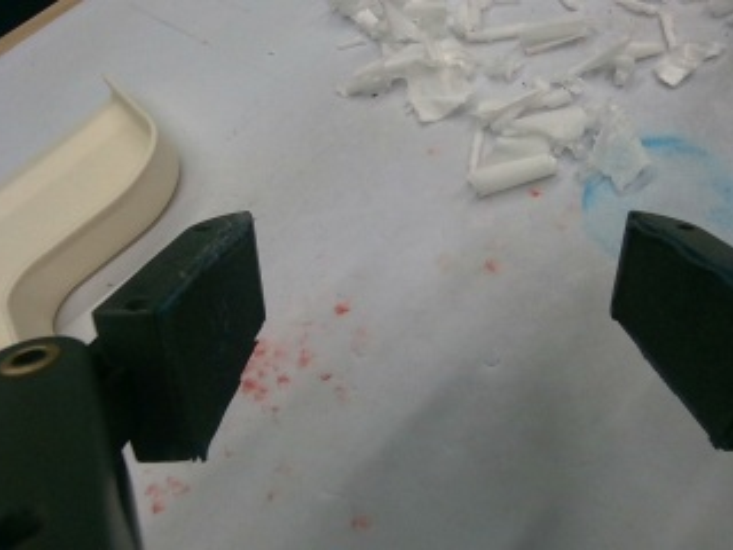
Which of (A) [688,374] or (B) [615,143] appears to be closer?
(A) [688,374]

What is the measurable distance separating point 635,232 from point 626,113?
0.083 m

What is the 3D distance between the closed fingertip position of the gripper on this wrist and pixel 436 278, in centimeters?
3.9

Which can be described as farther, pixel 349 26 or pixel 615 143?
pixel 349 26

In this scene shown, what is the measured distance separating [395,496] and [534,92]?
13.5cm

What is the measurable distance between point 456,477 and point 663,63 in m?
0.150

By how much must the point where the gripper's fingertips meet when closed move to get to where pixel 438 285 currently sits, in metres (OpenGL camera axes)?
(0.006, -0.008, -0.037)

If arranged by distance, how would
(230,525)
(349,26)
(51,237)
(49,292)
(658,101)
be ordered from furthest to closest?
(349,26), (51,237), (49,292), (658,101), (230,525)

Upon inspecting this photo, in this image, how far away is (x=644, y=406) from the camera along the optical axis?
0.109 meters

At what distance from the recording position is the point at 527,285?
13.4 centimetres

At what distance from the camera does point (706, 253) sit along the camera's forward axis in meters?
0.078

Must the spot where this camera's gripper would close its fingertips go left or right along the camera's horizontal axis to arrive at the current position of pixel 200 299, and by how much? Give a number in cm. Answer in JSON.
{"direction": "left", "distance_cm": 4.1}

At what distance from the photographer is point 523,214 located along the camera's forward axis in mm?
147

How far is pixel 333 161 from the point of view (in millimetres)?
187

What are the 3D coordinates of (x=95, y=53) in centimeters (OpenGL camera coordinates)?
(-15.6, 12.8, -30.3)

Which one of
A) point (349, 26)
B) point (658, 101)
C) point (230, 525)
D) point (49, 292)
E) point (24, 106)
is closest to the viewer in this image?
point (230, 525)

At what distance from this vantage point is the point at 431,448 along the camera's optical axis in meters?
0.120

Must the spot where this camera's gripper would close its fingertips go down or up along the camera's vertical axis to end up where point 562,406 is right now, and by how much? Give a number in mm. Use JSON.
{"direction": "down", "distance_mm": 36}

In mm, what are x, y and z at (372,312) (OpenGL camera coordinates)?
(2, -11, -146)

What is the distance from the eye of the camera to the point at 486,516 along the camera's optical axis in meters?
0.108

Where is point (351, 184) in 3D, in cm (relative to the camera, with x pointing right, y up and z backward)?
(-0.5, 3.2, -17.7)

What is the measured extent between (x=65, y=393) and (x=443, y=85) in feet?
0.531

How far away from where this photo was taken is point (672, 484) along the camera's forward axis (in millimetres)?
99

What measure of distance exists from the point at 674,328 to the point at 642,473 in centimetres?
3.9

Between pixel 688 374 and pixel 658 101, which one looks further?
pixel 658 101

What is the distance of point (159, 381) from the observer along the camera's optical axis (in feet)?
0.247

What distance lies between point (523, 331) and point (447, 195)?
0.176 feet
